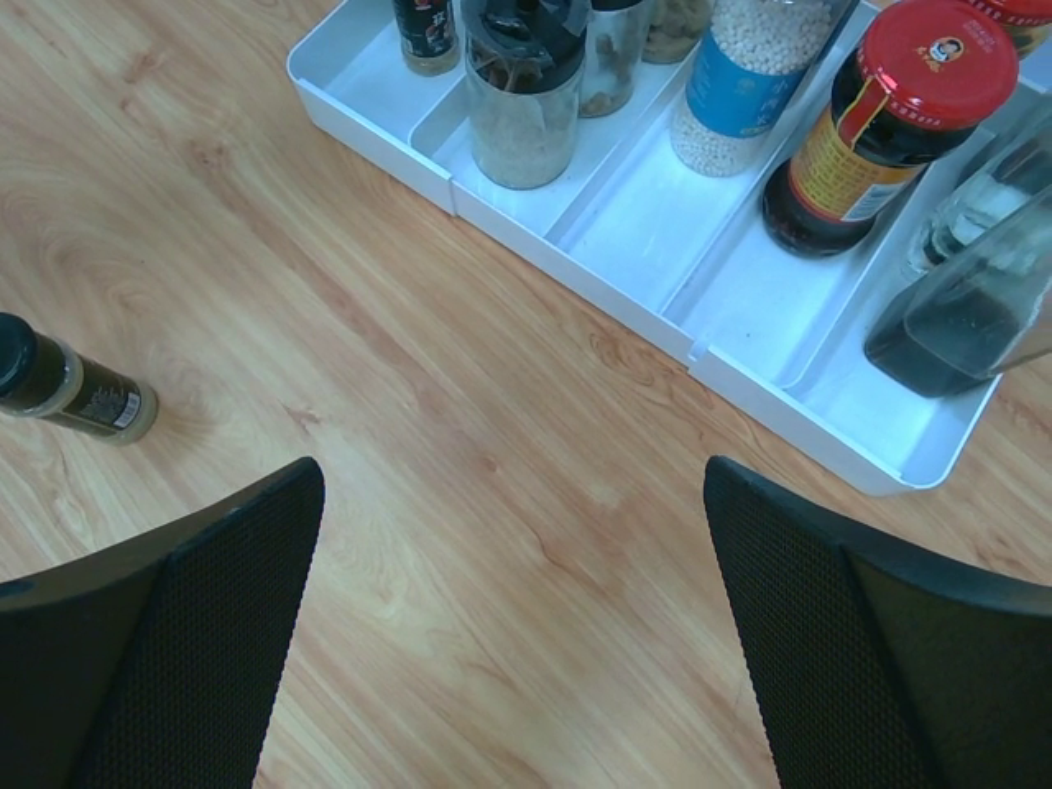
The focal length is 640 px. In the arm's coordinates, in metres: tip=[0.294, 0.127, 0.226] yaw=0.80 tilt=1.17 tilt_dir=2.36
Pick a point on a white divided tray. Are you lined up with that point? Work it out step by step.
White divided tray: at (663, 245)
Going straight down, the gripper lands at: (507, 546)
Gap right in the image ≈ 0.096 m
Gap up in the image ≈ 0.181 m
Image right, in the arm's axes = (cos(yaw), sin(yaw)) = (cos(0.80), sin(0.80)) = (0.697, 0.717)
Image up, in the arm's axes = (-sin(yaw), cos(yaw)) = (-0.717, 0.697)
Move = gap right × image right + gap up × image up = 0.096 × (0.697, 0.717) + 0.181 × (-0.717, 0.697) = (-0.063, 0.195) m
New position = tip + move = (0.294, 0.127) + (-0.063, 0.195) = (0.231, 0.322) m
Distance to move = √((-0.063)² + 0.195²) = 0.205 m
Lined up (within 0.02 m)? 0.205 ≥ 0.02, so no
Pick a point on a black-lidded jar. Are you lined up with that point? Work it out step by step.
Black-lidded jar: at (50, 382)
Going straight down, the gripper lands at: (507, 546)
Gap right in the image ≈ -0.208 m
Gap up in the image ≈ 0.065 m
Image right, in the arm's axes = (cos(yaw), sin(yaw)) = (cos(0.80), sin(0.80)) = (0.697, 0.717)
Image up, in the arm's axes = (-sin(yaw), cos(yaw)) = (-0.717, 0.697)
Move = gap right × image right + gap up × image up = -0.208 × (0.697, 0.717) + 0.065 × (-0.717, 0.697) = (-0.192, -0.104) m
New position = tip + move = (0.294, 0.127) + (-0.192, -0.104) = (0.102, 0.023) m
Distance to move = √((-0.192)² + (-0.104)²) = 0.218 m
Lined up (within 0.02 m)? 0.218 ≥ 0.02, so no
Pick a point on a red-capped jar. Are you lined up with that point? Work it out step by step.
Red-capped jar: at (932, 69)
Going straight down, the gripper lands at: (507, 546)
Gap right in the image ≈ 0.180 m
Gap up in the image ≈ 0.188 m
Image right, in the arm's axes = (cos(yaw), sin(yaw)) = (cos(0.80), sin(0.80)) = (0.697, 0.717)
Image up, in the arm's axes = (-sin(yaw), cos(yaw)) = (-0.717, 0.697)
Move = gap right × image right + gap up × image up = 0.180 × (0.697, 0.717) + 0.188 × (-0.717, 0.697) = (-0.009, 0.260) m
New position = tip + move = (0.294, 0.127) + (-0.009, 0.260) = (0.285, 0.387) m
Distance to move = √((-0.009)² + 0.260²) = 0.260 m
Lined up (within 0.02 m)? 0.260 ≥ 0.02, so no
